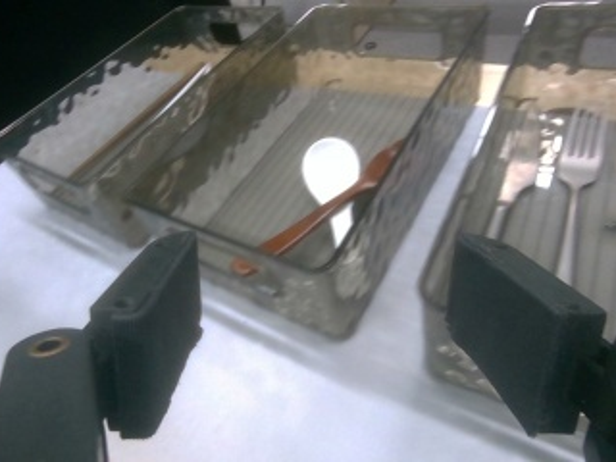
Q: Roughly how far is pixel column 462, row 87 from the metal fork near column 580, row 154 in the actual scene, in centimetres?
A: 9.5 centimetres
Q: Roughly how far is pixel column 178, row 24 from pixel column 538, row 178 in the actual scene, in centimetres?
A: 40.9 centimetres
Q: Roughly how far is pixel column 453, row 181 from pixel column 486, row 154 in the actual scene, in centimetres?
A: 6.3 centimetres
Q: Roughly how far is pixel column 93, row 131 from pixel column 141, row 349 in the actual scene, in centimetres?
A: 43.0 centimetres
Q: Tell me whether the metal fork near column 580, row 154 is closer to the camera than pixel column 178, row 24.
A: yep
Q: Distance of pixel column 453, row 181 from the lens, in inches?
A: 12.3 inches
